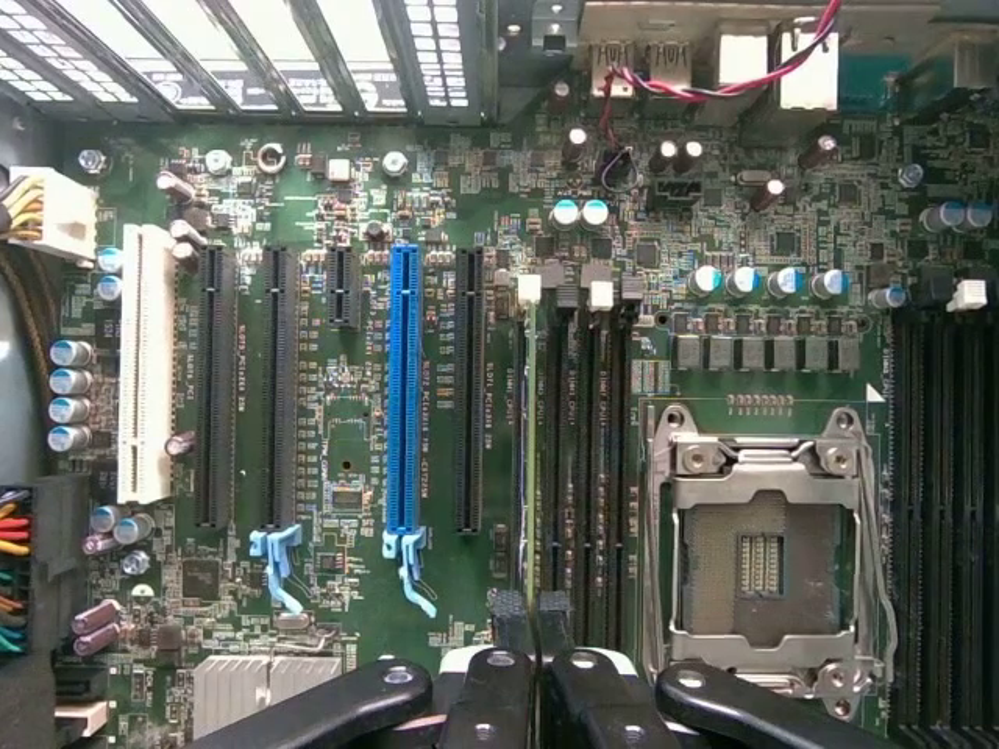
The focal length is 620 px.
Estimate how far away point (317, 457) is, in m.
0.204
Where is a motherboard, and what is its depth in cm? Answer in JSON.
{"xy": [442, 370], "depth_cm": 20.5}
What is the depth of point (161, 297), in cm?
19.6
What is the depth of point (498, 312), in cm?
20.4
